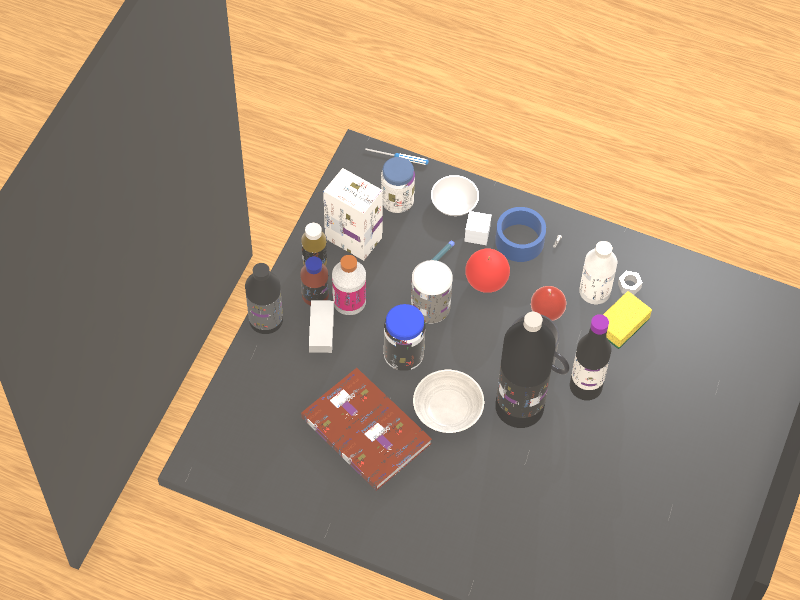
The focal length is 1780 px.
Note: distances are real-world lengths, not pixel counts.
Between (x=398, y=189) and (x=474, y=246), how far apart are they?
183 millimetres

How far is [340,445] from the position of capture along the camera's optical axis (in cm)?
314.3

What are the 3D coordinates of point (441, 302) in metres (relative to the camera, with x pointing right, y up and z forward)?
(0.075, -0.005, 3.234)

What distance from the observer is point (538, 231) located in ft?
11.11

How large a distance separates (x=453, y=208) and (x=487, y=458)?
20.91 inches

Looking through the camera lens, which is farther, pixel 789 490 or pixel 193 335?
pixel 193 335

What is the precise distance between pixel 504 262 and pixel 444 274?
133mm

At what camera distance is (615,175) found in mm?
4256

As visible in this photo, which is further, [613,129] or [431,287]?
[613,129]

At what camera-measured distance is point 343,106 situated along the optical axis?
434.9 centimetres

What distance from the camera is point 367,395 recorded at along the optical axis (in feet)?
10.48

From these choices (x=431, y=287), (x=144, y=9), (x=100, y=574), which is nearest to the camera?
(x=144, y=9)

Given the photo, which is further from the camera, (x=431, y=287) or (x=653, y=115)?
(x=653, y=115)

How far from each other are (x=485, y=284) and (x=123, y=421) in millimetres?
864

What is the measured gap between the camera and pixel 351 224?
3.28 metres

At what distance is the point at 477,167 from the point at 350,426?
4.119 ft

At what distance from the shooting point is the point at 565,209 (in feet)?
11.25

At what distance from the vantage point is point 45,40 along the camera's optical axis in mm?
4440

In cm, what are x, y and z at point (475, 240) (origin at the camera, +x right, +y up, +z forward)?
(14.3, 11.3, 337.7)

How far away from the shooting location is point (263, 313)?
3.21 metres

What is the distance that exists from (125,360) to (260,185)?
32.37 inches

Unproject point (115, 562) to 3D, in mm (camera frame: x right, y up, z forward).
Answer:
(-596, -550, 3732)

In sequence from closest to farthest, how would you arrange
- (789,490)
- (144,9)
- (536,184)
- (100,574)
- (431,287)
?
(789,490) < (144,9) < (431,287) < (100,574) < (536,184)
